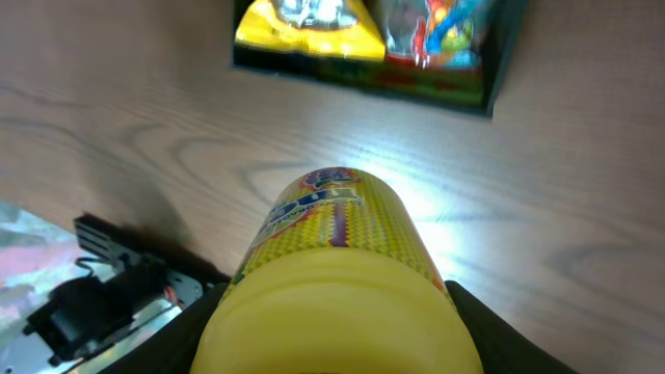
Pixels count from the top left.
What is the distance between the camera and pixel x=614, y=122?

Approximately 237 mm.

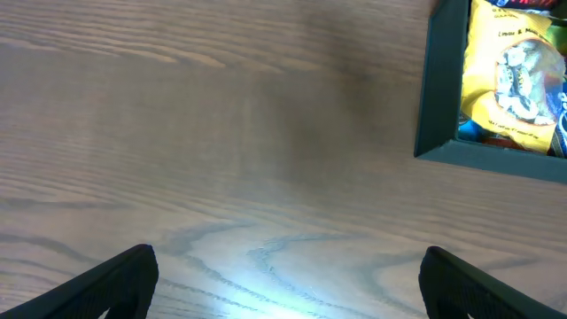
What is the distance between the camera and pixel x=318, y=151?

Approximately 326 mm.

